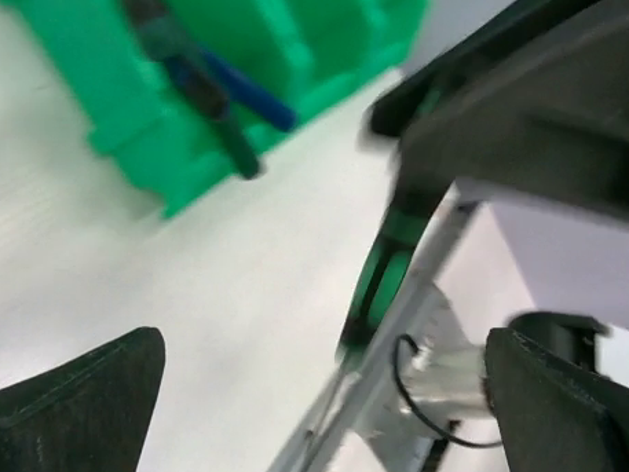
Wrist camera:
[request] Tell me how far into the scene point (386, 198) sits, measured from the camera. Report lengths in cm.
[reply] 54.1 centimetres
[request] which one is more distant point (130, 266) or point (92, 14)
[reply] Point (130, 266)
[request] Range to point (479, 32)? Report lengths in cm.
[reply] 15.3 centimetres
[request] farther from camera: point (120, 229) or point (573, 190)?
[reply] Point (120, 229)
